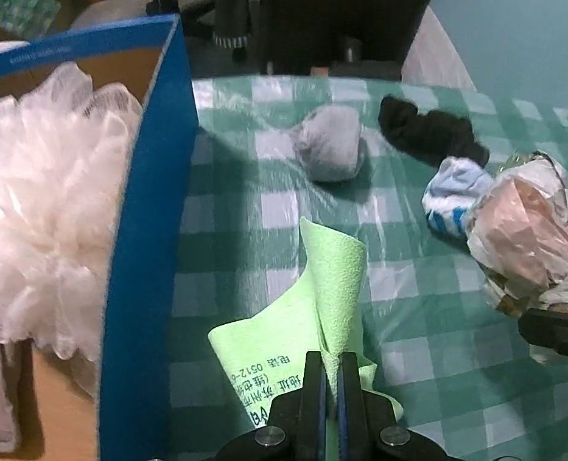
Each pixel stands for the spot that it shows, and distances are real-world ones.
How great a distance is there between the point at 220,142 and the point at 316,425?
254mm

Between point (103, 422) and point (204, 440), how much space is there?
0.110m

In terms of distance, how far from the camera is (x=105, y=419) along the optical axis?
11.8 centimetres

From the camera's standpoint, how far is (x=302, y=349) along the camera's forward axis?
131 mm

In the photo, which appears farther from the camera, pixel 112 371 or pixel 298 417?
pixel 112 371

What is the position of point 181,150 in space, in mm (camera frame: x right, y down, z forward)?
(-73, -57, 253)

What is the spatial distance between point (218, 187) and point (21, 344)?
194 mm

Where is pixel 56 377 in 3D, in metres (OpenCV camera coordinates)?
(-0.163, 0.097, 0.213)

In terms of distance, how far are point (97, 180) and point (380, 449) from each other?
15.8cm

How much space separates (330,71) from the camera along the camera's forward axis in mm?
1064

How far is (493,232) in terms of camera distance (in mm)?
144

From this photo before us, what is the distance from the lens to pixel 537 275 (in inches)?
5.30

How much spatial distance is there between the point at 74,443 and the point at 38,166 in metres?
0.178

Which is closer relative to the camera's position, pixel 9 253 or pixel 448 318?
pixel 9 253

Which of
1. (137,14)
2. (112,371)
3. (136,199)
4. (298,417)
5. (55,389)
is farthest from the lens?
(137,14)

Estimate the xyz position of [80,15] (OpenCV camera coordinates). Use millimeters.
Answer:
(-1081, -1131, 1505)

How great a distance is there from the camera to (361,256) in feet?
0.424

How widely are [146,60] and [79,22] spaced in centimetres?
183.5

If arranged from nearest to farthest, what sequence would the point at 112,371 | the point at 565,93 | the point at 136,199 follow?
the point at 112,371, the point at 136,199, the point at 565,93

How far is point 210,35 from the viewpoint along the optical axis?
128.6cm

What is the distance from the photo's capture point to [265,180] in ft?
0.933

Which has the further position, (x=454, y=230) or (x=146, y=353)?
(x=454, y=230)

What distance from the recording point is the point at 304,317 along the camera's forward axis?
0.138 m
